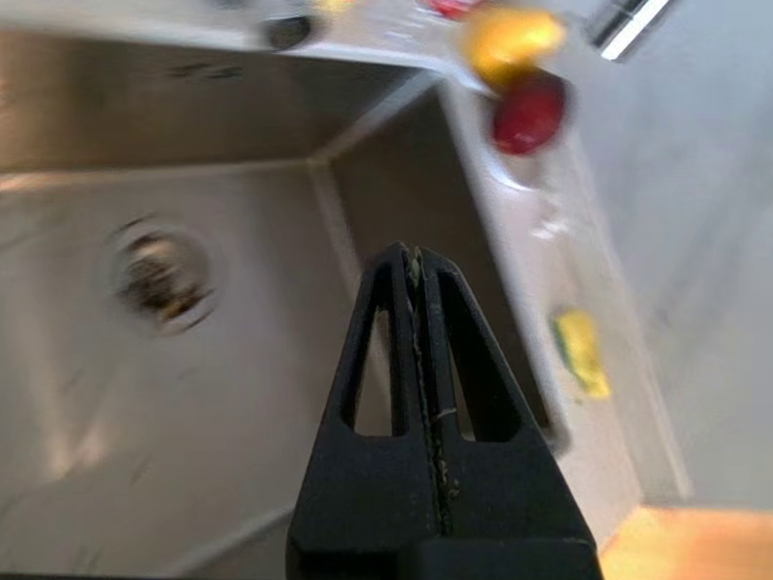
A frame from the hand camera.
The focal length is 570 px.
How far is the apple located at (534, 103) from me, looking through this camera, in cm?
Around 54.5 centimetres

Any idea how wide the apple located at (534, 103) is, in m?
Around 0.064 metres

